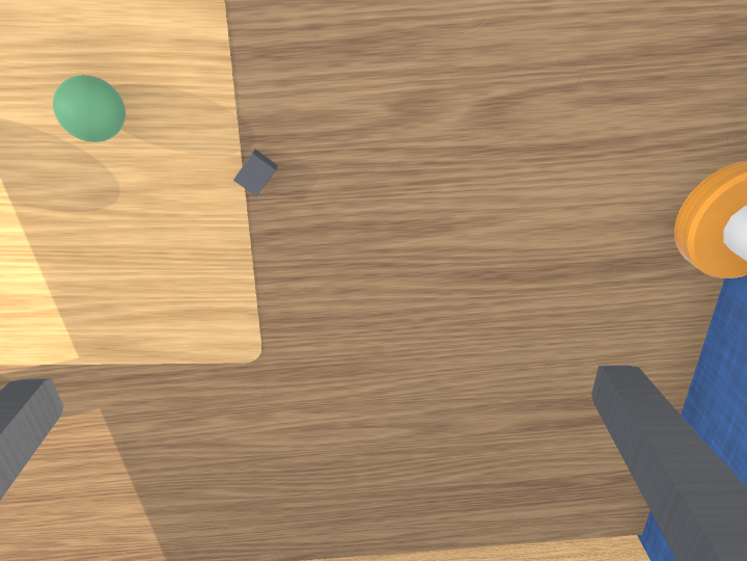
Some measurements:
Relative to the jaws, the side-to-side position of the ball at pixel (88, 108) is 16 centimeters to the left.
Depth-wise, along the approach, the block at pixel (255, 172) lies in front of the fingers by 27 centimeters.
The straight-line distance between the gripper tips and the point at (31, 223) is 38 centimeters.
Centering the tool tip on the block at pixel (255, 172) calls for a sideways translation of 7 centimeters to the left.
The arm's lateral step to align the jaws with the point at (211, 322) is 13 centimeters to the left.
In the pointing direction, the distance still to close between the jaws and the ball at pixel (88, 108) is 24 centimeters.
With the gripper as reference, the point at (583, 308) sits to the right.
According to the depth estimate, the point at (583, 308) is 43 centimeters from the camera.
